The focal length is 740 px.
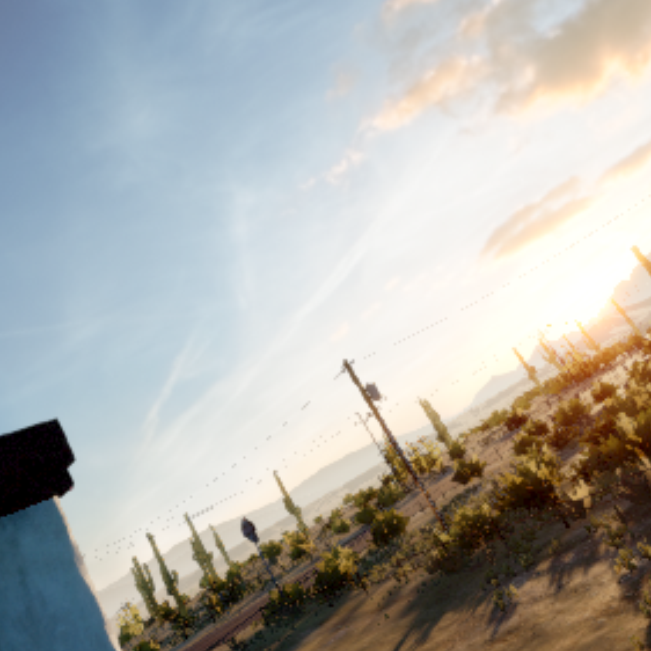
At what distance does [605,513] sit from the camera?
83.9 feet

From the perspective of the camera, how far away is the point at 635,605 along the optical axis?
16.4 meters

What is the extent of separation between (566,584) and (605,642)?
5.07 m

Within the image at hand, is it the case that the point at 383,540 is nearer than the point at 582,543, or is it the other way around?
the point at 582,543

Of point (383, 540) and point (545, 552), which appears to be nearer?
point (545, 552)

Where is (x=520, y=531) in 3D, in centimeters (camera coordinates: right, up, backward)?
(593, -668, -2709)

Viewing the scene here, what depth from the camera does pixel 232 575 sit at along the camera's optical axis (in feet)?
258

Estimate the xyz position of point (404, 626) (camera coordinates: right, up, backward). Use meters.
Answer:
(1.95, -8.91, -24.06)

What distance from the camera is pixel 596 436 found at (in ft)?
124

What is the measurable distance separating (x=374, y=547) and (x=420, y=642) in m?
23.6

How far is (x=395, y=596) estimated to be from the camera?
2933 cm

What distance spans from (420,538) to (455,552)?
11.5 m

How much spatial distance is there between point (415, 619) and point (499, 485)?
21.7 m

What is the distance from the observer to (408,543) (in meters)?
40.0

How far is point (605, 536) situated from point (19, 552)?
22.6 m

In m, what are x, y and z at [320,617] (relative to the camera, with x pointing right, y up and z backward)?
(-0.67, -12.09, -32.81)

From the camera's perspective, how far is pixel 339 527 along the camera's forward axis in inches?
2537

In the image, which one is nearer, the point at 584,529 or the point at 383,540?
the point at 584,529

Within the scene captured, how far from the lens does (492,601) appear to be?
21903 mm

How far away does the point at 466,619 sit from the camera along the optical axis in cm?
2141

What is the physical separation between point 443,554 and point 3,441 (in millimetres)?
28794
